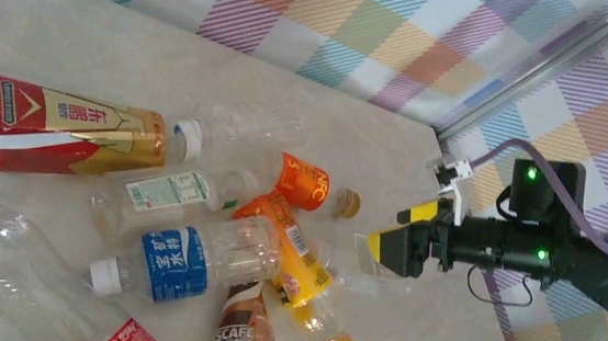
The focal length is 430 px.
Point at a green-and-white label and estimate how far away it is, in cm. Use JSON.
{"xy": [187, 188], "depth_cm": 40.5}
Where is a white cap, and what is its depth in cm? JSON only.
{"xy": [103, 270], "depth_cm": 35.6}
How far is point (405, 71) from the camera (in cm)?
78.1
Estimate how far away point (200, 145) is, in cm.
45.1
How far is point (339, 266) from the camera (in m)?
0.587
